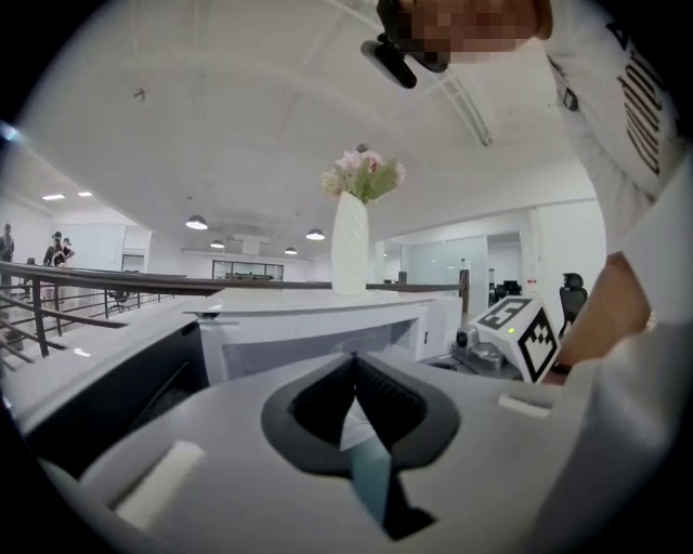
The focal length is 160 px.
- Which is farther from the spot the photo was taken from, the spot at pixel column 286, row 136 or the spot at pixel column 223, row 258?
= spot at pixel column 223, row 258
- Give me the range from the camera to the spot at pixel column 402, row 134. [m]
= 2.23
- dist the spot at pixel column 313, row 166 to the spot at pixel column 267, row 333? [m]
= 3.98
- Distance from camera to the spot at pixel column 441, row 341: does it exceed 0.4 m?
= nope
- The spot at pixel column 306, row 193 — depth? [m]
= 4.20
